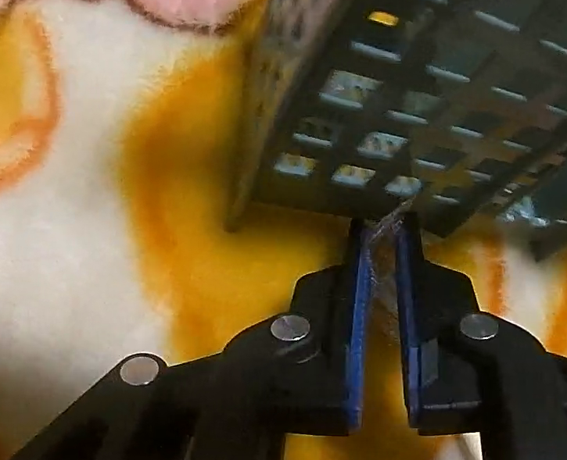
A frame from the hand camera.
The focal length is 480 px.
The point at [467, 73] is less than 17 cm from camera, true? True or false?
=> True
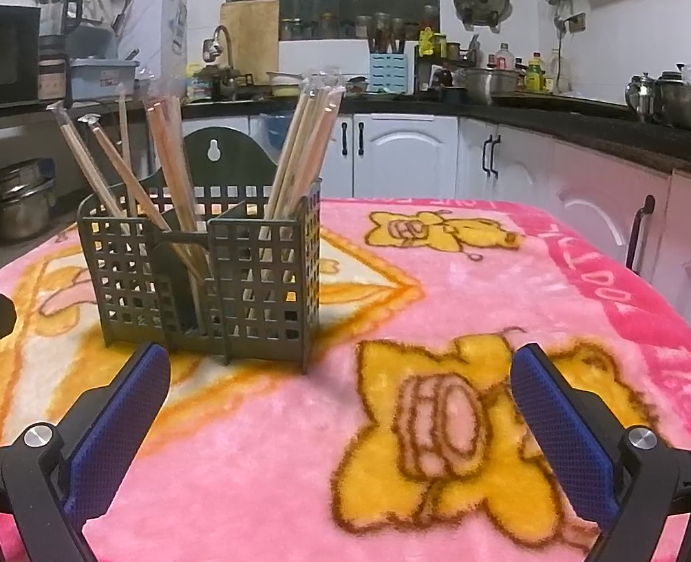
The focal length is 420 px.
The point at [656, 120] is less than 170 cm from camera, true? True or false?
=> True
